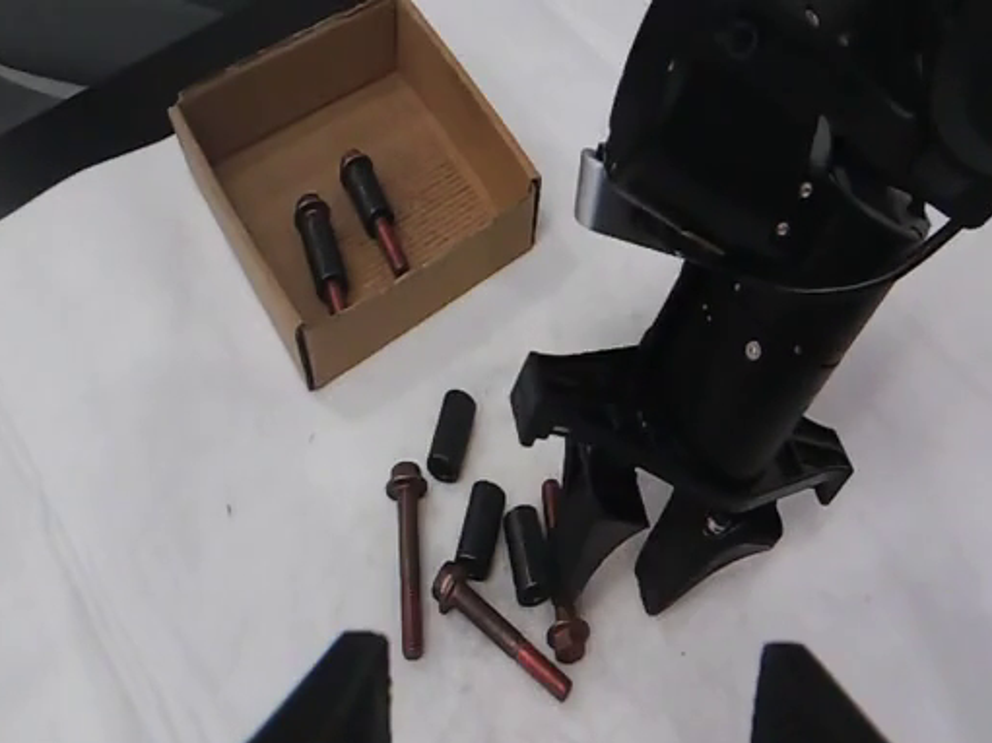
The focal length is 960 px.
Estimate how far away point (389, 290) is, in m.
0.420
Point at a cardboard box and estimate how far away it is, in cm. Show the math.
Pixel: (509, 206)
Endpoints: (233, 250), (491, 106)
Size in the image = sqrt((491 - 233)**2 + (250 - 106)**2) = 295 px
Real size ~ 14.4 cm
Depth = focal length * real size / size in the image = 960 * 14.4 / 295 = 46.9 cm
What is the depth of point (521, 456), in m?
0.417
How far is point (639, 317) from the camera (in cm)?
46.3
